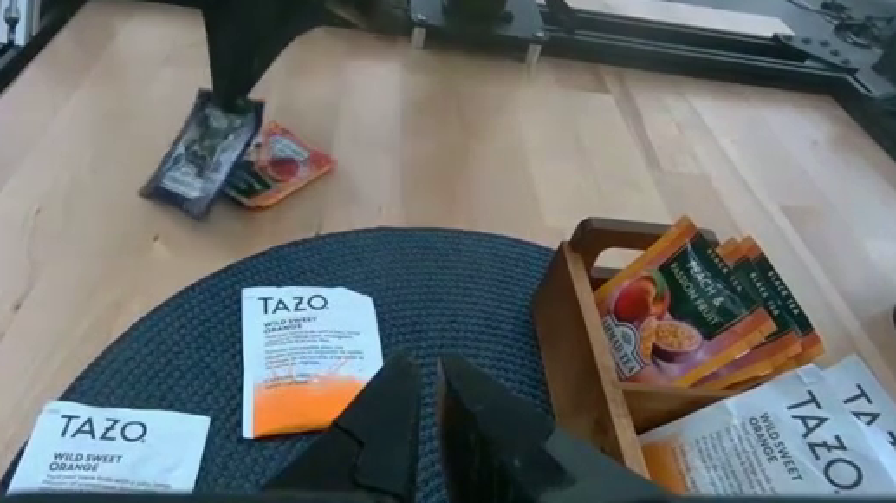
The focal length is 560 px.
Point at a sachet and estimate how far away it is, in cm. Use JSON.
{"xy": [200, 155], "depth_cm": 33.1}
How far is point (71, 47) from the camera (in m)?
0.436
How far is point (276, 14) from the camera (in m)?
0.307
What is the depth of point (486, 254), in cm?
33.4
